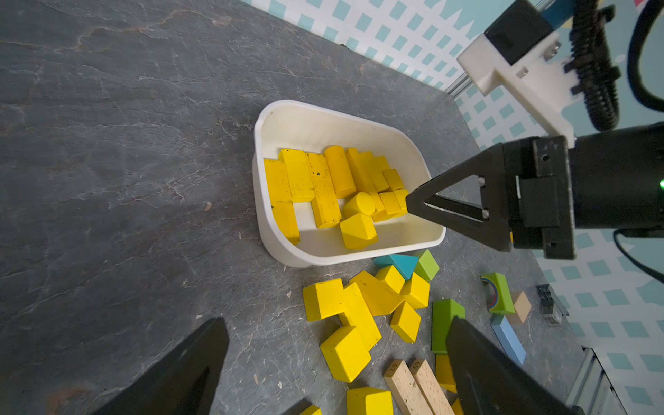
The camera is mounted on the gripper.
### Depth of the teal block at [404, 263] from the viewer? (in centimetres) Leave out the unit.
28.7

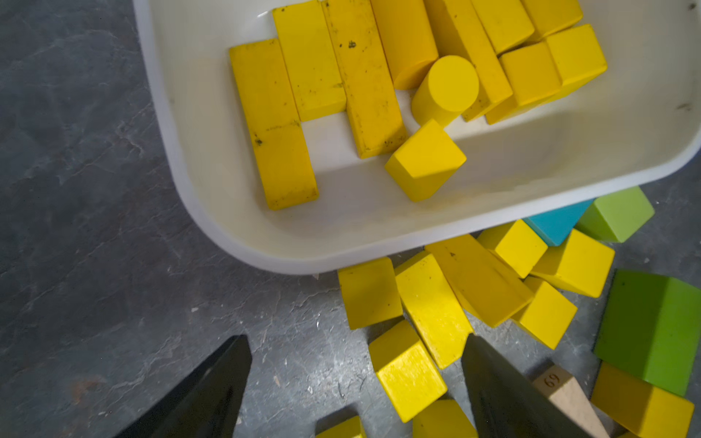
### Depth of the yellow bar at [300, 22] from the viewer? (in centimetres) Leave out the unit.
14.5

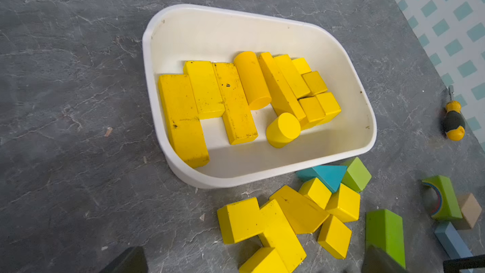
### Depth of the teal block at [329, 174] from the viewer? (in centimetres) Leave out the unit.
25.7

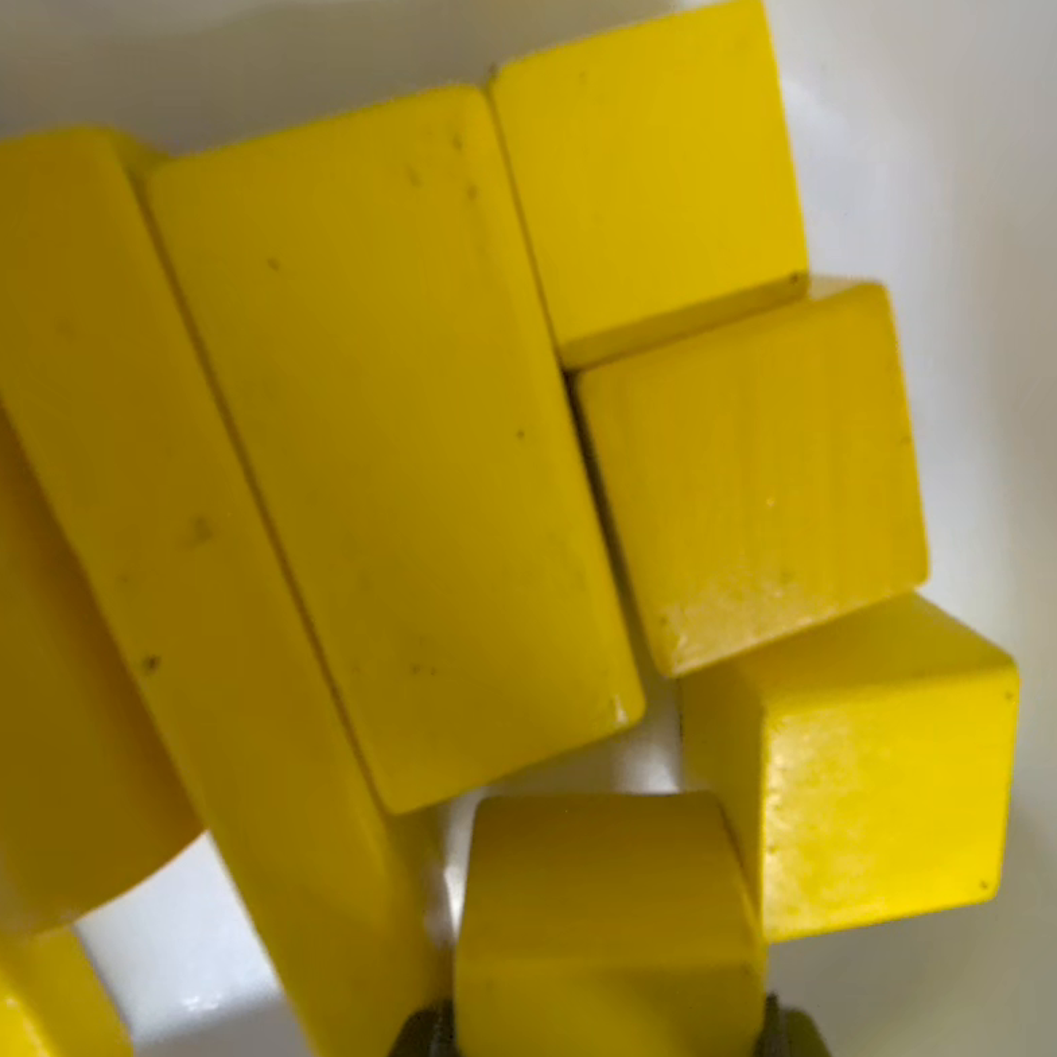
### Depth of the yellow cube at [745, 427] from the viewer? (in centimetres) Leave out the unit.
8.3

